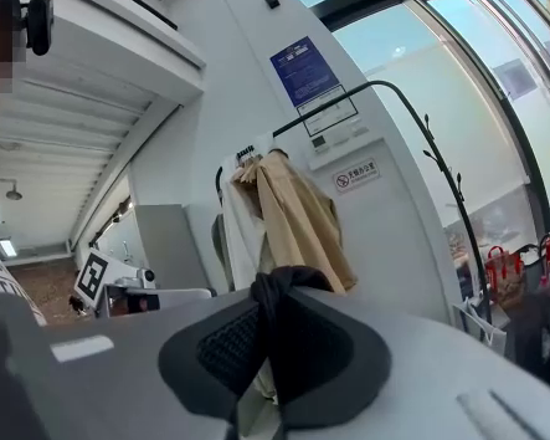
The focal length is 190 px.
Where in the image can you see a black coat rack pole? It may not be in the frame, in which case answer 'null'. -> (445, 170)
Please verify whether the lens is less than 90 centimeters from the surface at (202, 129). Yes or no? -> no
